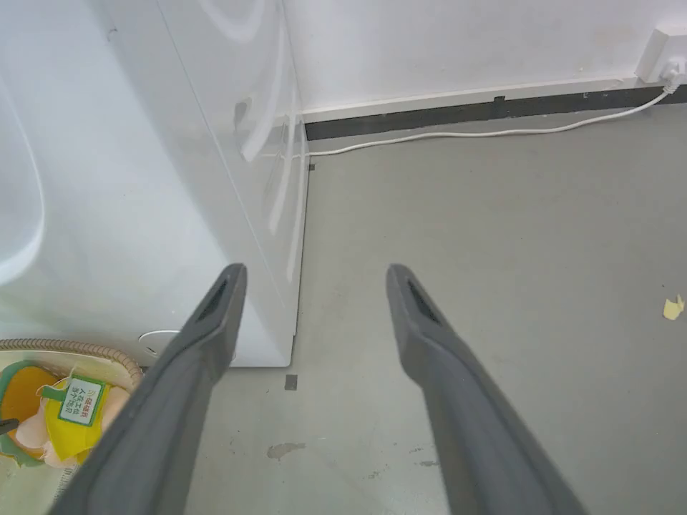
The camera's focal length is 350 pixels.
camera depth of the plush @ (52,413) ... 34 centimeters.
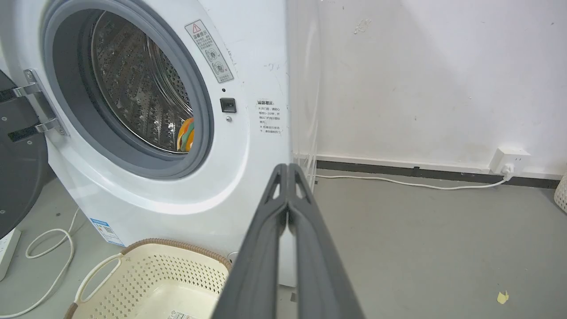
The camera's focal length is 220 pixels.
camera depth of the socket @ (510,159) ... 73 centimeters.
